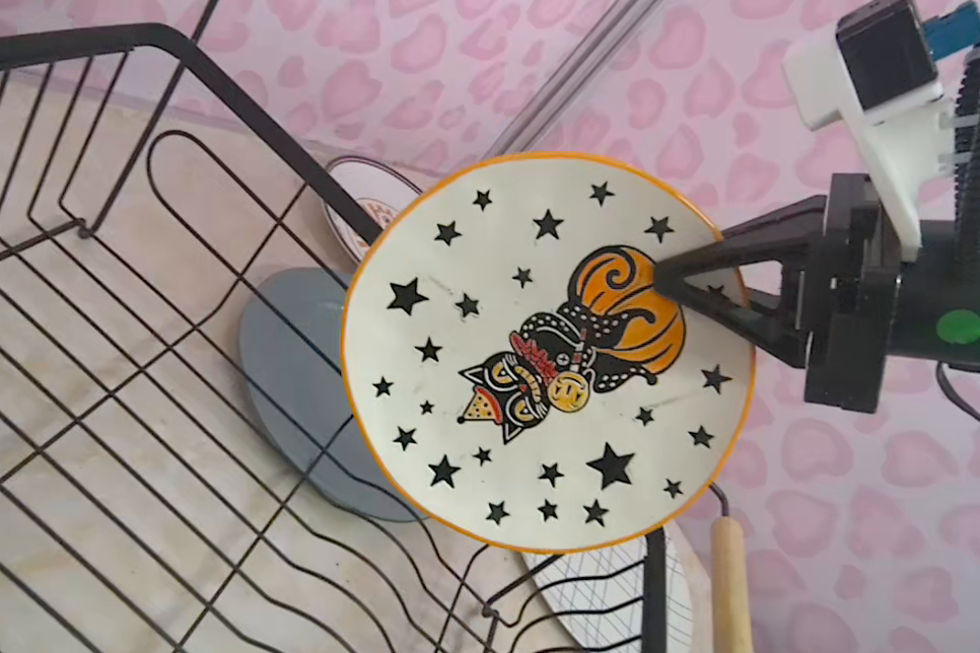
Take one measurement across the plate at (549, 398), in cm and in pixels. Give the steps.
Real size ≈ 21.5 cm
Opposite edges: (487, 164), (604, 545)
Size in pixels = √((604 - 487)² + (545 - 164)²) = 399 px
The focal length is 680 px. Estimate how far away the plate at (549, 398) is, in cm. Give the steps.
Depth = focal length · real size / size in pixels = 680 · 21.5 / 399 = 36.6 cm
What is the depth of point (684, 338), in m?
0.359
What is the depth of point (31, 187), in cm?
46.8
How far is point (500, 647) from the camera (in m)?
0.506
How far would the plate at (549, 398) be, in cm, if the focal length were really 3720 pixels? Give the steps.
Depth = focal length · real size / size in pixels = 3720 · 21.5 / 399 = 200.5 cm
